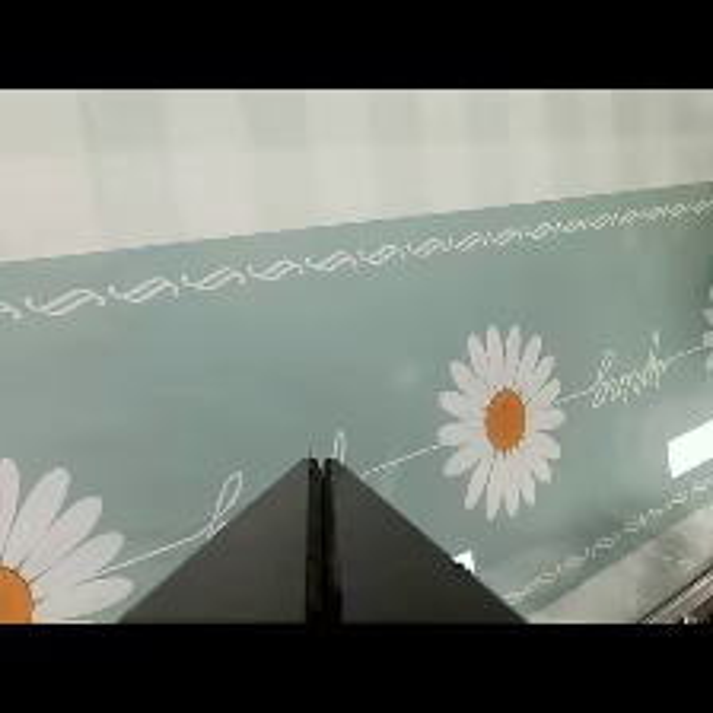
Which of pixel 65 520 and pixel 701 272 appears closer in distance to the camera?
pixel 65 520

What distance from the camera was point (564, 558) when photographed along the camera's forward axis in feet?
1.670

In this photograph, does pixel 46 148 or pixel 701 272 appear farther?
pixel 701 272

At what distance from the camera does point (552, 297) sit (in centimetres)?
49.3

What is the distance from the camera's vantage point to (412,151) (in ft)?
1.365

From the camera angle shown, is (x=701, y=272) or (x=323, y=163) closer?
(x=323, y=163)

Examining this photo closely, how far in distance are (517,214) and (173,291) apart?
0.237 meters

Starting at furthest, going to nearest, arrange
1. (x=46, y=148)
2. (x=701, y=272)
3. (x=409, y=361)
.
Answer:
(x=701, y=272), (x=409, y=361), (x=46, y=148)

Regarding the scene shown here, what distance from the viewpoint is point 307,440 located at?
37.9 cm

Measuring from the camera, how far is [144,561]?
0.330 metres

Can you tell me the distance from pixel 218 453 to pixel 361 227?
0.139m

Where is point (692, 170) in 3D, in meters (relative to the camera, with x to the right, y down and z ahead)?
(0.280, -0.155, 0.594)

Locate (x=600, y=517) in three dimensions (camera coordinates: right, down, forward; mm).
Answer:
(186, 103, 532)

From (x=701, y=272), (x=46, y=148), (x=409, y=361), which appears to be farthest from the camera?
(x=701, y=272)

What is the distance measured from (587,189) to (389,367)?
212 millimetres

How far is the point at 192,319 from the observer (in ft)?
1.113

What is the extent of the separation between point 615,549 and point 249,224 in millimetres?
363

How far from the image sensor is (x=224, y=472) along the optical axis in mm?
352

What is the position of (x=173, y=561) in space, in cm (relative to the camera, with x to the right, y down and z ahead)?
(-7.0, 8.5, 33.8)

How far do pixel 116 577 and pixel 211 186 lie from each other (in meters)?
0.175

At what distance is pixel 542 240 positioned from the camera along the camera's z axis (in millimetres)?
487

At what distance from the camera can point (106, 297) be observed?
31.6 centimetres

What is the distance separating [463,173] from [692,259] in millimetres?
260
